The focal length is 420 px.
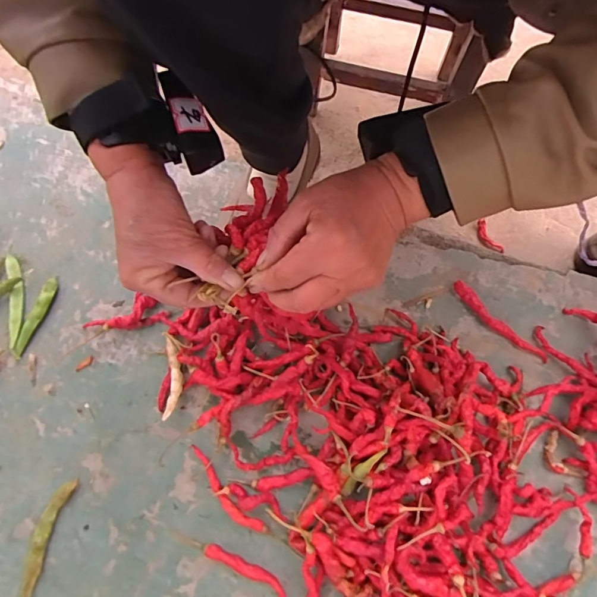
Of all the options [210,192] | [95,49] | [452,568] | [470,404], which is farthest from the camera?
[210,192]

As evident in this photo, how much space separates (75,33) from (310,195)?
0.561 feet

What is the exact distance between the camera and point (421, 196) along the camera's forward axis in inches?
10.81

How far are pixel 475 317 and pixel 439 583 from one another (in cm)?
25.7

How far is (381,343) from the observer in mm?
465

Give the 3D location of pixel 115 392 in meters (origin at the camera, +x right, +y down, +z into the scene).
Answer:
(-0.196, 0.101, 0.452)

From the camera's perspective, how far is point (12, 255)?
507 mm

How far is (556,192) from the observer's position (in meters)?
0.257

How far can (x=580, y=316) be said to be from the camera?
462 mm

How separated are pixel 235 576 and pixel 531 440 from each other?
31.1 centimetres

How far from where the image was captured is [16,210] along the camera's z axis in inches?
21.06

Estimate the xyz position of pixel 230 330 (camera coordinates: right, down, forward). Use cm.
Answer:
(-7.2, 3.4, 44.3)

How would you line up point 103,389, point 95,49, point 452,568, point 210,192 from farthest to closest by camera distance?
point 210,192, point 103,389, point 452,568, point 95,49

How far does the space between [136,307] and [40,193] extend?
23.0 cm

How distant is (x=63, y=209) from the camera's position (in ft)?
1.764

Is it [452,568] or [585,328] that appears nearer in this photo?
[452,568]

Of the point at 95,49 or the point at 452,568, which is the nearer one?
the point at 95,49

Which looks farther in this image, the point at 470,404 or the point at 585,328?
the point at 585,328

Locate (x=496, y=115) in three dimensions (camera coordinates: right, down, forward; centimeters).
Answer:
(11.6, -10.7, 24.6)

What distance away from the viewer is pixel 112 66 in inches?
10.20

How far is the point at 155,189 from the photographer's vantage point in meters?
0.273

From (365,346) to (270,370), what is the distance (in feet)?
0.341

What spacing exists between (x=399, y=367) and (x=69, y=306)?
37.9 centimetres
